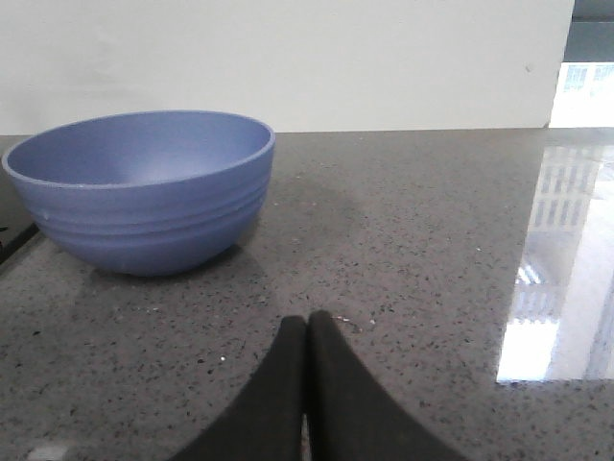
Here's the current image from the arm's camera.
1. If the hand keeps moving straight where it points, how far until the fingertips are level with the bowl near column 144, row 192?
~106 mm
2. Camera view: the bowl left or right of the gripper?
Left
